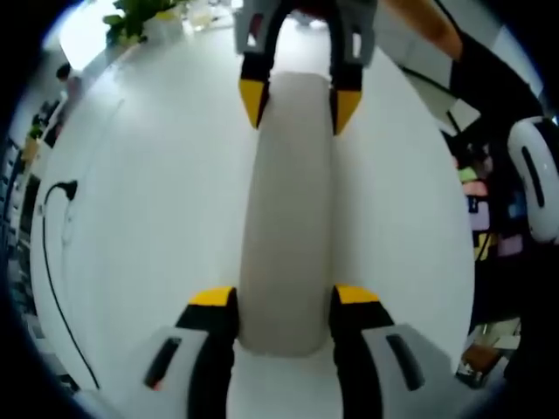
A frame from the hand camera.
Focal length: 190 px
The vector from the white table @ x=157, y=192 to the long grey-beige cutlery case @ x=288, y=209 has a length of 13 cm.
Straight-line distance, pixel x=369, y=294 to pixel x=238, y=60: 34 cm.
Judging by eye, the long grey-beige cutlery case @ x=288, y=209 is 11 cm from the camera.
The white table @ x=157, y=192 lies at roughly 14 cm from the camera.
Looking through the camera, pixel x=369, y=294 is about 9 cm away.
Looking at pixel x=180, y=141 and pixel x=164, y=320, what sits nearer the lens is pixel x=164, y=320.
